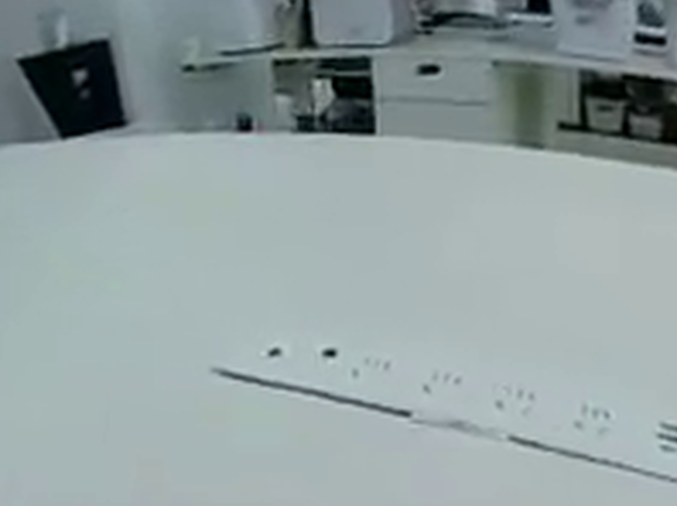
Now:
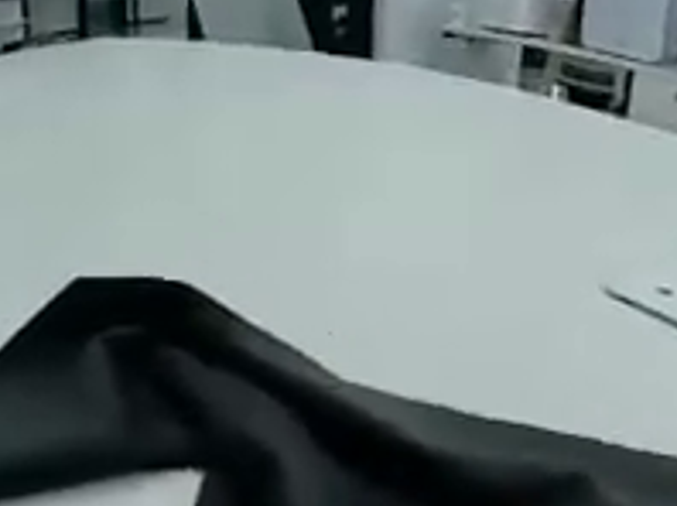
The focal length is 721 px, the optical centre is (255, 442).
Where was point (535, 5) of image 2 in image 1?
[266, 18]
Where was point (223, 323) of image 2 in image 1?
out of view
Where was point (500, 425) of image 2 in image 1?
out of view
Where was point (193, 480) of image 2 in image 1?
out of view
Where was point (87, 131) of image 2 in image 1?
out of view
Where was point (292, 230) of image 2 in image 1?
out of view
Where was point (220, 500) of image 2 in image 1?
out of view
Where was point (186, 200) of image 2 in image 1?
out of view
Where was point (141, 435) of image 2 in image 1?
out of view
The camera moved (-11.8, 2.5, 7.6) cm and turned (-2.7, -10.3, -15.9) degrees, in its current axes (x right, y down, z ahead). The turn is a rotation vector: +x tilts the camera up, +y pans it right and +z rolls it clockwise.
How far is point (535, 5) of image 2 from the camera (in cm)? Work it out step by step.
In image 1: (266, 18)
Lens distortion: too large to triangulate
Estimated depth ≈ 202.2 cm
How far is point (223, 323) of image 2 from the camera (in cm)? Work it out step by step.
In image 1: out of view, so can't triangulate
Estimated depth ≈ 26.7 cm
